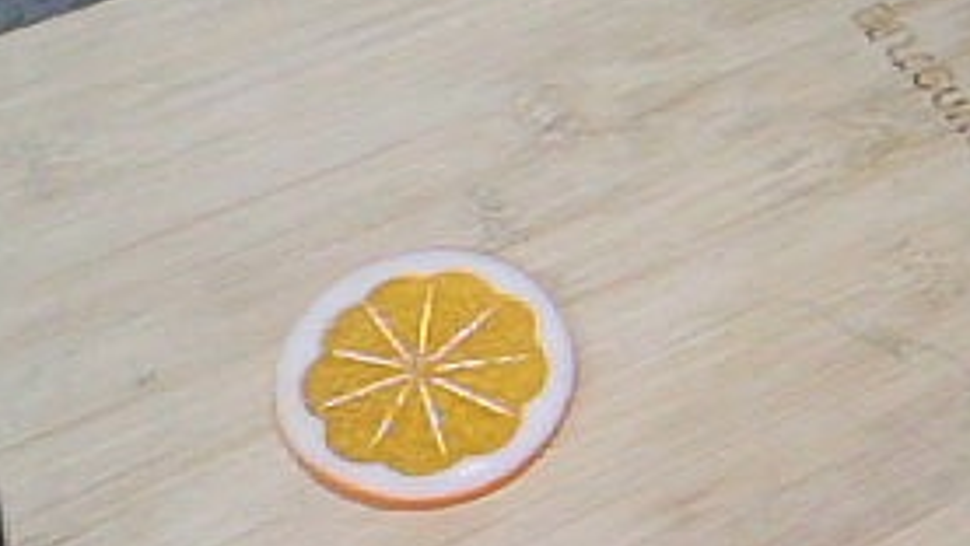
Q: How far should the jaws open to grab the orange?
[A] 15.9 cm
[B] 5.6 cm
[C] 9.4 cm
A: [B] 5.6 cm
